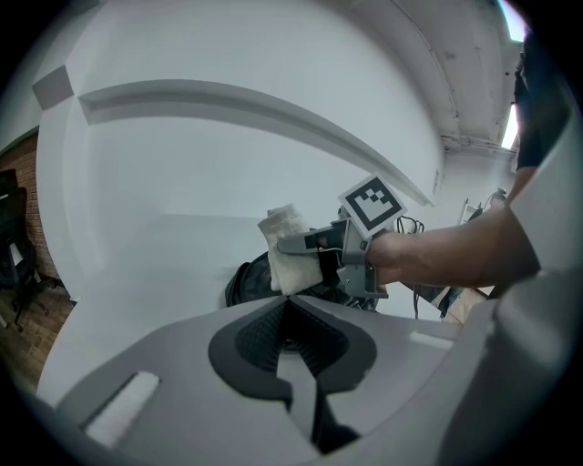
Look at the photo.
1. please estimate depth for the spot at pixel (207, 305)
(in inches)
From the viewpoint of this photo, the spot at pixel (207, 305) is 9.9 in away.
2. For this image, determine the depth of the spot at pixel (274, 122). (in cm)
The range from the camera to the spot at pixel (274, 122) is 73.6 cm.
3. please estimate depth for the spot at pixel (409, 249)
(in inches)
Looking through the camera, the spot at pixel (409, 249) is about 5.4 in away.
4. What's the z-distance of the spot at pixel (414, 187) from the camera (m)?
From where the picture was taken, the spot at pixel (414, 187) is about 1.709 m away.
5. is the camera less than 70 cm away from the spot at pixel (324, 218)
No
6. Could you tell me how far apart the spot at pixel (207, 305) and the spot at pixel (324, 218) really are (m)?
The spot at pixel (207, 305) and the spot at pixel (324, 218) sit about 1.097 m from each other.
